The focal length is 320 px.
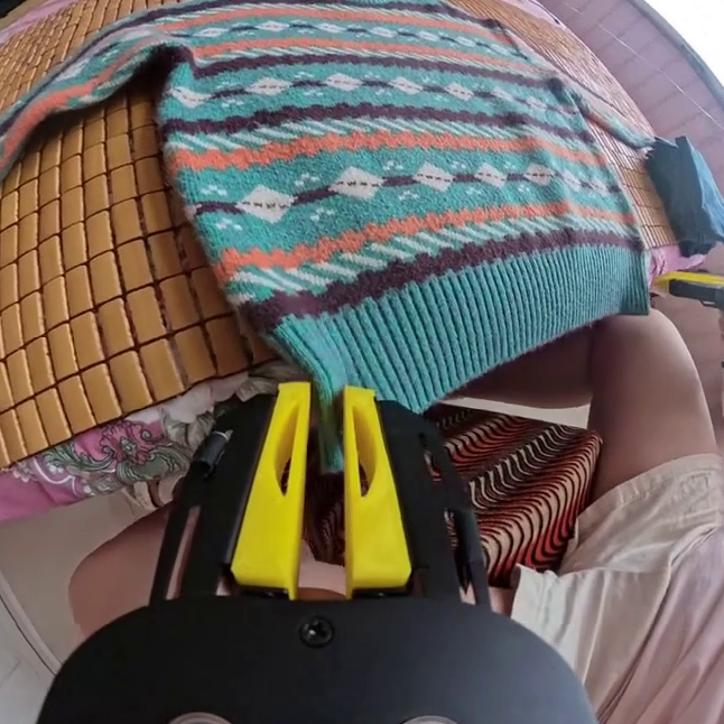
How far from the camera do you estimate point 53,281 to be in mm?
250

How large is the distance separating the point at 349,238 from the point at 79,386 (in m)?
0.340

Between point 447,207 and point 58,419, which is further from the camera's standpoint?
point 447,207

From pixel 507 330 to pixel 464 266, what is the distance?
0.102m

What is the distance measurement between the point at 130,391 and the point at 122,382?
0.043 feet

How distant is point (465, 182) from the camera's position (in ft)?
1.345

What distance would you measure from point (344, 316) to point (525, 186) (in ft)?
1.314

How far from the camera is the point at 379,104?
0.389 m

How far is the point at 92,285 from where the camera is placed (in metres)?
0.268

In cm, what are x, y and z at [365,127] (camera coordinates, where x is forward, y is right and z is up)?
(37.4, 1.3, 32.7)

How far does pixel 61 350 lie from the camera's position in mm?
247

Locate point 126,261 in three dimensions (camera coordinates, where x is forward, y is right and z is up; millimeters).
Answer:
(280, -257, 117)

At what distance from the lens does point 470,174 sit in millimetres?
417

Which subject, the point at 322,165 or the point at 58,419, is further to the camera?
the point at 322,165

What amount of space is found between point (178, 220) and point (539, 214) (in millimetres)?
520

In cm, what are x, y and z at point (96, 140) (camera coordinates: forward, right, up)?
(27.5, -35.3, 31.9)

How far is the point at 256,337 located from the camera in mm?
313

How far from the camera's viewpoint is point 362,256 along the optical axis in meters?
0.341

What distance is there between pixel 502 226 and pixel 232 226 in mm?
357

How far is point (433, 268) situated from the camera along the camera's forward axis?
1.190 ft
